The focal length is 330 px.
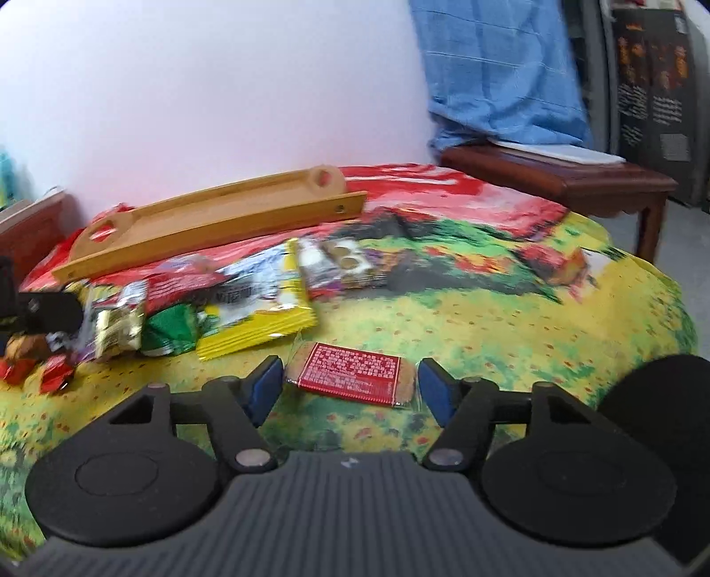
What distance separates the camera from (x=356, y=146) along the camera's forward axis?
74.2 cm

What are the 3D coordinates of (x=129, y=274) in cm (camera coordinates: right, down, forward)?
(-22.8, -0.8, 28.7)

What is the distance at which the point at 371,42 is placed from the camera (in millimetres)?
627

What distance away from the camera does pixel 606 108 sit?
85.60 inches

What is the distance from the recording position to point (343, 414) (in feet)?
0.51

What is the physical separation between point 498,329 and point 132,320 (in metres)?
0.23

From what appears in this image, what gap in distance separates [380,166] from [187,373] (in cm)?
65.4

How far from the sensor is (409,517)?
4.1 cm

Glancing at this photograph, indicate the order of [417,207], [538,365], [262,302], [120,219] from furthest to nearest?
[120,219] → [417,207] → [262,302] → [538,365]

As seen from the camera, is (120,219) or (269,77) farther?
(269,77)

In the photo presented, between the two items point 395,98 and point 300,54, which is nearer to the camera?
point 300,54

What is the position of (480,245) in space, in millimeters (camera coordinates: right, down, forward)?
(115, -33, 279)

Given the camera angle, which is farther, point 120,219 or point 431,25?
point 431,25

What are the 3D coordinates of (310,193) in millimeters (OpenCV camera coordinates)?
(-57, -124, 451)

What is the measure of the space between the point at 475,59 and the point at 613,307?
0.70m

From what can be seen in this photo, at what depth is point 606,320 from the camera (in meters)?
0.18

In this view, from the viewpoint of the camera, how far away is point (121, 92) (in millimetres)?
544

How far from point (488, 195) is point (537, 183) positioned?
90 mm

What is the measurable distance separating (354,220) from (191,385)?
23.5cm

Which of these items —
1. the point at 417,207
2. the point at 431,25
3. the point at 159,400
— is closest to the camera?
the point at 159,400

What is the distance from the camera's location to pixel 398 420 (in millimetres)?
150

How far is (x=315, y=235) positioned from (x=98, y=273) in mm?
250

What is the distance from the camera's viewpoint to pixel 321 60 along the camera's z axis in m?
0.63
